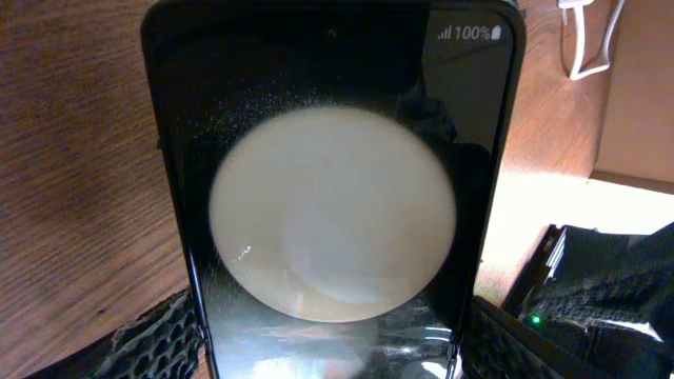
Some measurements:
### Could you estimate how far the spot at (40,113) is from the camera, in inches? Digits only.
3.5

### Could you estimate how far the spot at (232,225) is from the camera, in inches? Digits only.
3.1

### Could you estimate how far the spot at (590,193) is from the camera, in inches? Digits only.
30.7

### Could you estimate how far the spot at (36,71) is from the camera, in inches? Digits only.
3.4

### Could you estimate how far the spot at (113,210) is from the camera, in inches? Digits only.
4.1

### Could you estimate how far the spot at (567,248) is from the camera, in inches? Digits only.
20.7

